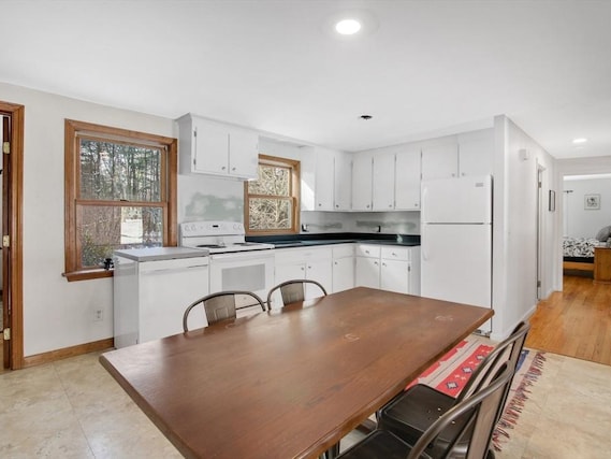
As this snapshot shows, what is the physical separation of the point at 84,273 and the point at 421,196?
11.6 ft

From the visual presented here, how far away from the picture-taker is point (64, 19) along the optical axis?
1.91 m

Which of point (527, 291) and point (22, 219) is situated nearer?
point (22, 219)

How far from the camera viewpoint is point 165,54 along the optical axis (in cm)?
226

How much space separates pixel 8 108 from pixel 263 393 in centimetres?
321

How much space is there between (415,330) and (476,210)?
2463 mm

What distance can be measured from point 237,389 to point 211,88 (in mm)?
2481

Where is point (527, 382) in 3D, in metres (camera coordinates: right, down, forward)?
(1.68, 1.15, 2.56)

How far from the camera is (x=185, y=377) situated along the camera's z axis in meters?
1.12

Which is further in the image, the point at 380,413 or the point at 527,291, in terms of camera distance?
the point at 527,291

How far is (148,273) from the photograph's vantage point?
288 centimetres

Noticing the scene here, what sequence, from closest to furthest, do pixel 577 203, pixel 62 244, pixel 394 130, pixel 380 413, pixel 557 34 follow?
pixel 380 413, pixel 557 34, pixel 62 244, pixel 394 130, pixel 577 203

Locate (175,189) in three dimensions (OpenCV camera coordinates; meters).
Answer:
(-1.36, -0.42, 3.70)

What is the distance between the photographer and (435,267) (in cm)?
390

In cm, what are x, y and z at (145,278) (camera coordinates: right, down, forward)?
(-129, 40, 287)

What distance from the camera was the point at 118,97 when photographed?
3.06 metres

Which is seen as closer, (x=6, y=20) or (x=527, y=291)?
(x=6, y=20)

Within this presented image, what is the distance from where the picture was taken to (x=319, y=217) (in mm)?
5238

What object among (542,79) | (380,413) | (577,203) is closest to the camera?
(380,413)

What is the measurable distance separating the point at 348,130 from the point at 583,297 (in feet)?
14.7

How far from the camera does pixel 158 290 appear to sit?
294 cm

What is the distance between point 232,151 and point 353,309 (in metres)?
2.54

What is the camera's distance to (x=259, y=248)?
3669 millimetres
